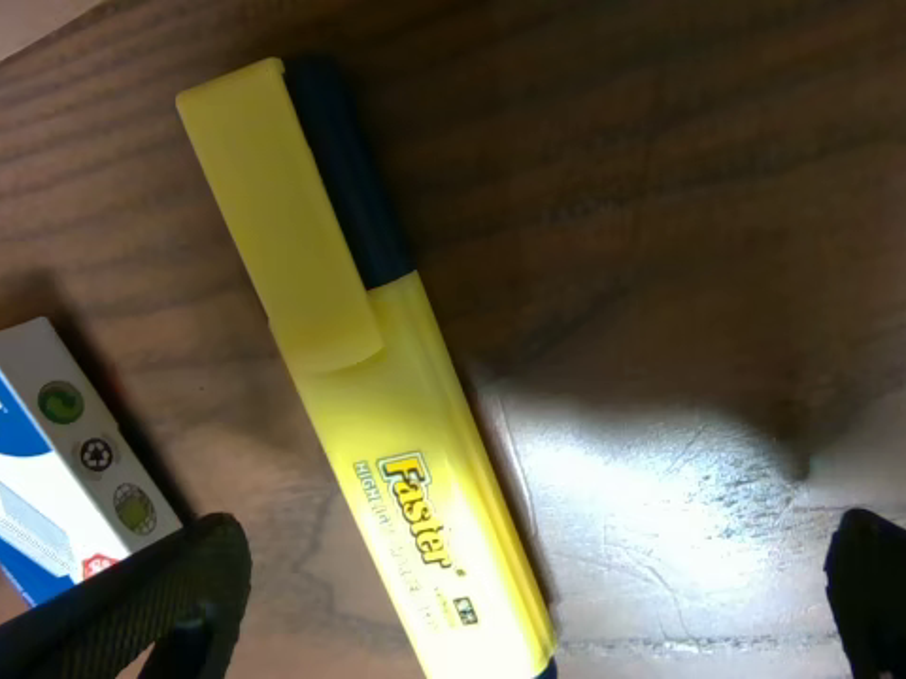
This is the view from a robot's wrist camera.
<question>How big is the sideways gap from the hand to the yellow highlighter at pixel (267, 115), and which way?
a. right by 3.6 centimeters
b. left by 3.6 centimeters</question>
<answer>b</answer>
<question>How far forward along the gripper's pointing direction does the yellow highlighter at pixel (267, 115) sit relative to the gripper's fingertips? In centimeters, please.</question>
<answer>1.5 centimeters.</answer>
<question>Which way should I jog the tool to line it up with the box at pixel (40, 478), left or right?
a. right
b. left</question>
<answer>b</answer>
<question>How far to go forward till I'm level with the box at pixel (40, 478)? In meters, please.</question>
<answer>0.011 meters.</answer>
